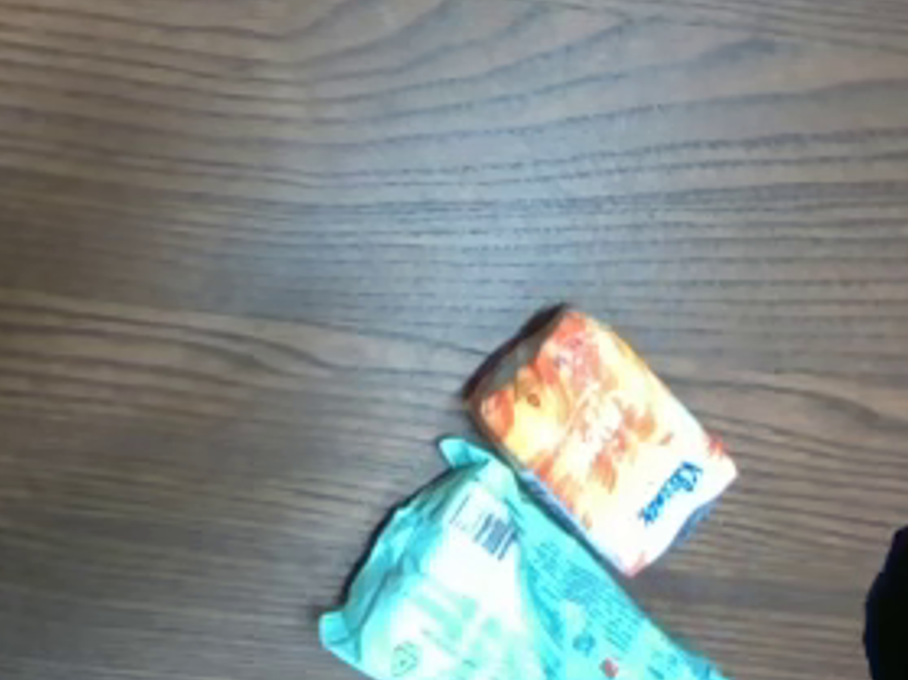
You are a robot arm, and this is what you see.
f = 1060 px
the small orange packet at (577, 411) aperture needed (cm) = 5.1
depth of the teal packet at (493, 623) (cm) = 33.6
real length of the small orange packet at (577, 411) (cm) = 8.1
